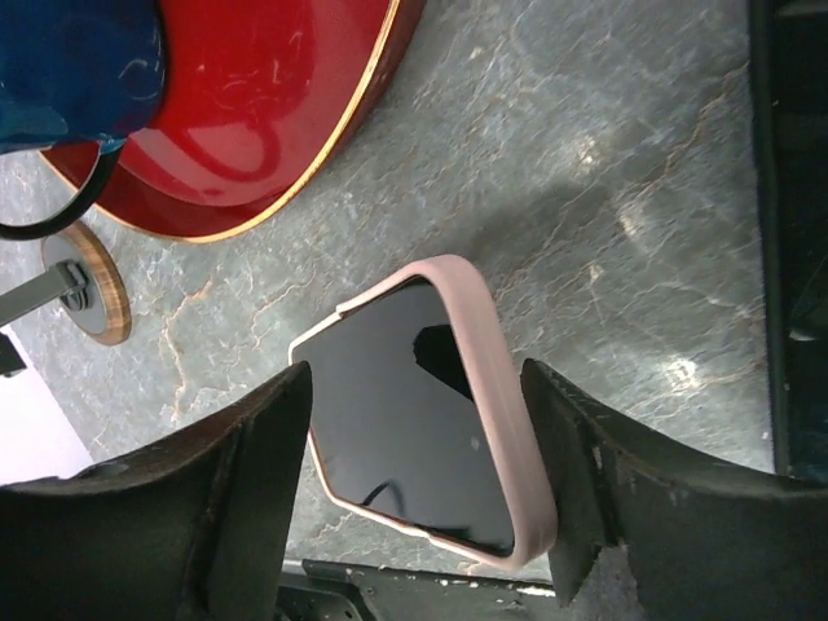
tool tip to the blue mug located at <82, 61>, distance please That's about 6.6 in.
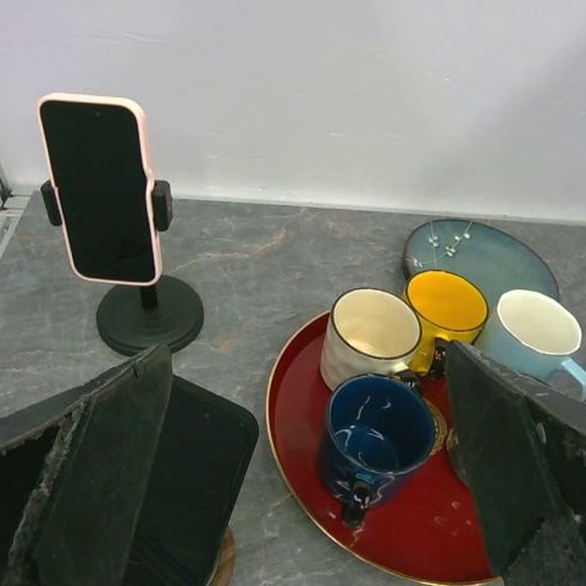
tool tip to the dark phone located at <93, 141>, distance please That's about 11.0 in.
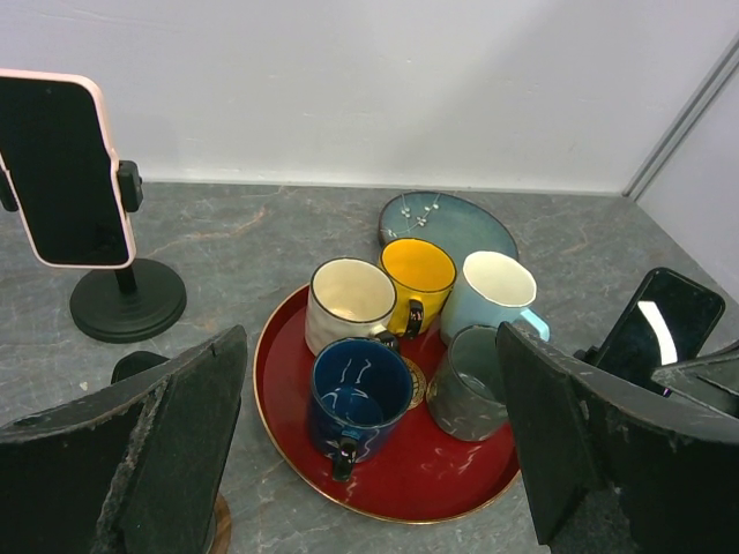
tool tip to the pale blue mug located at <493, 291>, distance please That's about 13.8 in.
